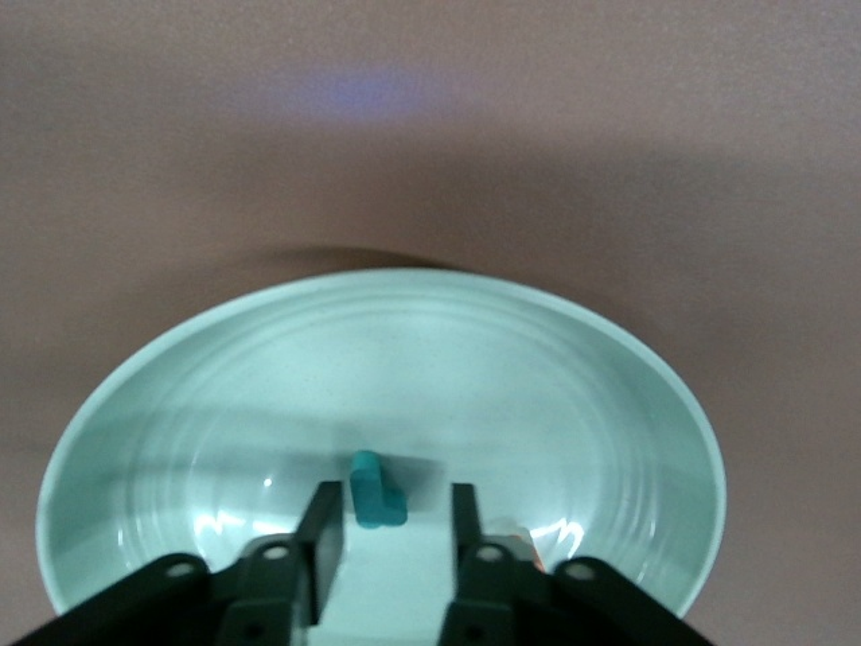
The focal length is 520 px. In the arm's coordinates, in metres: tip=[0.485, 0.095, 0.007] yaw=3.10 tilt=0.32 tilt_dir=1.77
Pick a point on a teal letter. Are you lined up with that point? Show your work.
Teal letter: at (374, 491)
Spot straight below the gripper: (399, 514)
Error right in the picture ≈ -0.007 m
Error up in the picture ≈ 0.010 m
Picture right, in the arm's axes = (cos(yaw), sin(yaw)) = (cos(3.10), sin(3.10)) = (-0.999, 0.042)
Picture up, in the arm's axes = (-sin(yaw), cos(yaw)) = (-0.042, -0.999)
Move = error right · picture right + error up · picture up = -0.007 · (-0.999, 0.042) + 0.010 · (-0.042, -0.999) = (0.007, -0.010) m
New position = tip + move = (0.485, 0.095) + (0.007, -0.010) = (0.492, 0.085) m
Length of the move = √(0.007² + (-0.010)²) = 0.012 m
Lined up (within 0.02 m)? 0.012 < 0.02, so yes
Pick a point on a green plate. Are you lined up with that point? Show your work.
Green plate: at (632, 403)
Spot straight below the gripper: (399, 514)
Error right in the picture ≈ 0.069 m
Error up in the picture ≈ 0.038 m
Picture right, in the arm's axes = (cos(yaw), sin(yaw)) = (cos(3.10), sin(3.10)) = (-0.999, 0.042)
Picture up, in the arm's axes = (-sin(yaw), cos(yaw)) = (-0.042, -0.999)
Move = error right · picture right + error up · picture up = 0.069 · (-0.999, 0.042) + 0.038 · (-0.042, -0.999) = (-0.071, -0.035) m
New position = tip + move = (0.485, 0.095) + (-0.071, -0.035) = (0.414, 0.060) m
Length of the move = √((-0.071)² + (-0.035)²) = 0.079 m
Lined up (within 0.02 m)? 0.079 ≥ 0.02, so no
